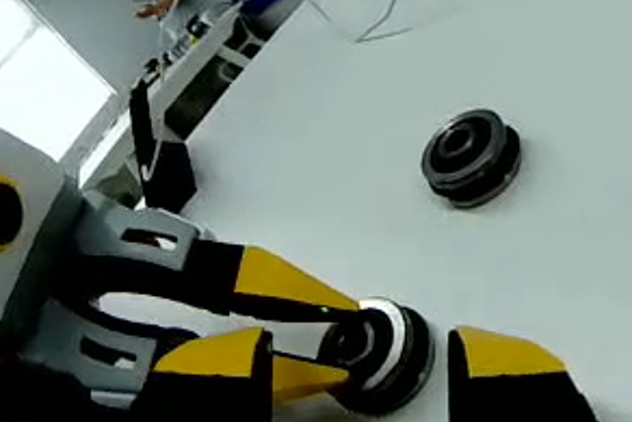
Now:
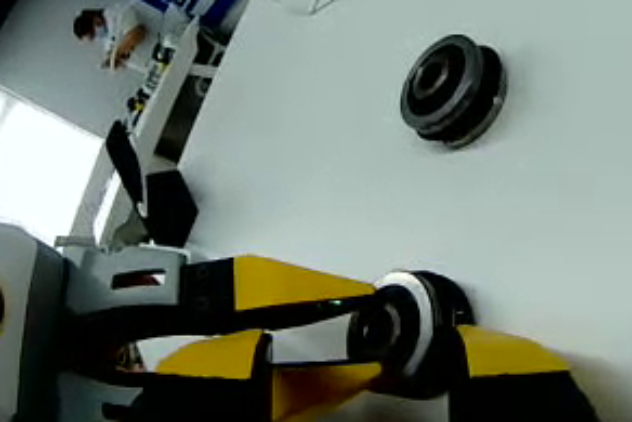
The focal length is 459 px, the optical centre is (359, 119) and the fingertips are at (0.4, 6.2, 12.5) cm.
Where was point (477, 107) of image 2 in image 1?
[489, 178]
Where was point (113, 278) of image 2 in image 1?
[125, 230]
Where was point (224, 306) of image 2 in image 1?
[223, 284]
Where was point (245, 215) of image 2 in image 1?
[246, 207]
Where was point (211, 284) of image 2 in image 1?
[216, 262]
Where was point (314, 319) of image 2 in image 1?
[300, 319]
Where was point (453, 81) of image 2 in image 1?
[475, 150]
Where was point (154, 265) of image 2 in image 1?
[168, 230]
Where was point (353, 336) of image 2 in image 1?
[328, 342]
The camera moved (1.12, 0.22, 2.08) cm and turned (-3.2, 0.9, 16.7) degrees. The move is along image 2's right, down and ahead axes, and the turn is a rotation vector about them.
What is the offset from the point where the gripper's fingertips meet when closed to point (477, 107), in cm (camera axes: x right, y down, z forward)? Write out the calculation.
Same point in image 1: (489, 178)
Lens distortion: too large to triangulate
Depth: about 15.9 cm
Right of the camera = (x - centre x) * depth / focal length = (477 - 359) * 15.9 / 459 = 4.1 cm
Down from the camera = (y - centre y) * depth / focal length = (107 - 119) * 15.9 / 459 = -0.4 cm
From the fingertips = (right, down, depth) - fingertips = (4.1, -0.4, 15.9) - (0.4, 6.2, 12.5) = (3.7, -6.6, 3.4) cm
Between the fingers? no
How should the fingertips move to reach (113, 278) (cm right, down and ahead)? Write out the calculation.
Same point in image 1: (125, 230)
Lens distortion: too large to triangulate
Depth: about 15.0 cm
Right of the camera: about -9.4 cm
Down from the camera: about 6.1 cm
From the fingertips = (right, down, depth) - fingertips = (-9.4, 6.1, 15.0) - (0.4, 6.2, 12.5) = (-9.8, -0.1, 2.5) cm
Between the fingers? no
